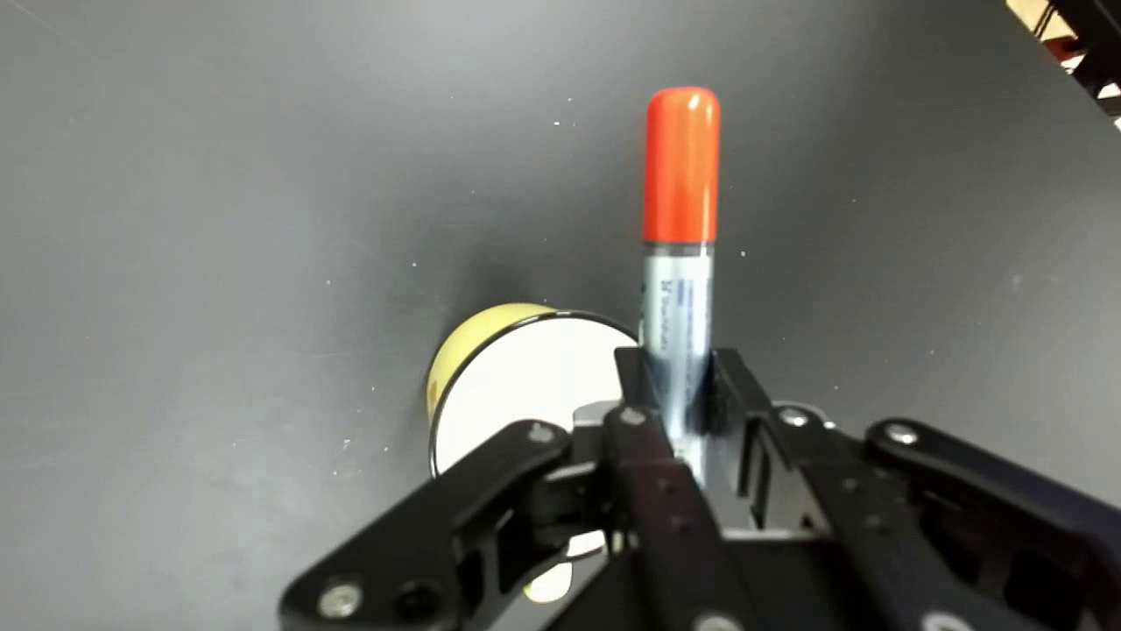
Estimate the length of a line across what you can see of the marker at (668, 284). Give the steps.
Physical span: about 1.7 cm
Endpoints: (643, 284), (711, 286)
Span in the image = sqrt((711 - 643)^2 + (286 - 284)^2) = 68 px
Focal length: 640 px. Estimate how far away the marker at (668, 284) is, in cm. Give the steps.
Depth = focal length * physical span / span in the image = 640 * 1.7 / 68 = 16.0 cm
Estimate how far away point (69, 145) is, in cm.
25.5
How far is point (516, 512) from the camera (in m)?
0.112
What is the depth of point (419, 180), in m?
0.294
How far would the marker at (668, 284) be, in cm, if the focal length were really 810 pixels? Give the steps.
Depth = focal length * physical span / span in the image = 810 * 1.7 / 68 = 20.2 cm
